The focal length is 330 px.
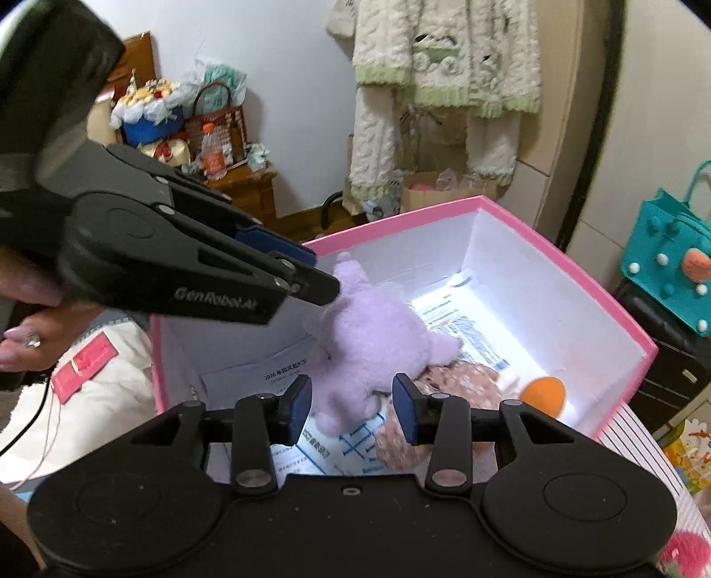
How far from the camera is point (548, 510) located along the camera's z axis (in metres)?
0.044

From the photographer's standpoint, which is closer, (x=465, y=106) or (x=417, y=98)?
(x=417, y=98)

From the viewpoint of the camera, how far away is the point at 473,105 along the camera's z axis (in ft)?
2.318

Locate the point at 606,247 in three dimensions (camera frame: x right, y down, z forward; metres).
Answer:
(0.703, -0.164, 0.700)

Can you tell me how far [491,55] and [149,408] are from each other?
3.683 ft

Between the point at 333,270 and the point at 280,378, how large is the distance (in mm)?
100

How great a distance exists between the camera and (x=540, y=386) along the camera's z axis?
225 mm

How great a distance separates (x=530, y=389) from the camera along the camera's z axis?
0.228 meters

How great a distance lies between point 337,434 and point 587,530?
193 millimetres

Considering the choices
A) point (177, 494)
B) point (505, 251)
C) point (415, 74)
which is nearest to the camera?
point (177, 494)

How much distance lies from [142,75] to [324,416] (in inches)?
45.63

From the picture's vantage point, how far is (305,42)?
0.943 metres

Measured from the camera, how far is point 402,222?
0.245m

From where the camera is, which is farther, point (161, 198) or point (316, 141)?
point (316, 141)

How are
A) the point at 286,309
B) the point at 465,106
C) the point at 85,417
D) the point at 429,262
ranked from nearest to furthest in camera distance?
the point at 286,309
the point at 429,262
the point at 85,417
the point at 465,106

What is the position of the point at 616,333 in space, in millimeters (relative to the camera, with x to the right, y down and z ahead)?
(191, 19, 181)

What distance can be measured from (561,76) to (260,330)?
1.041 metres

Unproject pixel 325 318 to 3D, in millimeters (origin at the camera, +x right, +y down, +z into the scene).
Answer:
(-17, 7, 216)

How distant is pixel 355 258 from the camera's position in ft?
0.802

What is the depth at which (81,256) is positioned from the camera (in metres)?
0.065

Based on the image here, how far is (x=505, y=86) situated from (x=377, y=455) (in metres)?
0.935

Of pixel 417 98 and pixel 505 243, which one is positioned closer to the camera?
pixel 505 243

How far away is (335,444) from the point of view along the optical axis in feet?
0.703
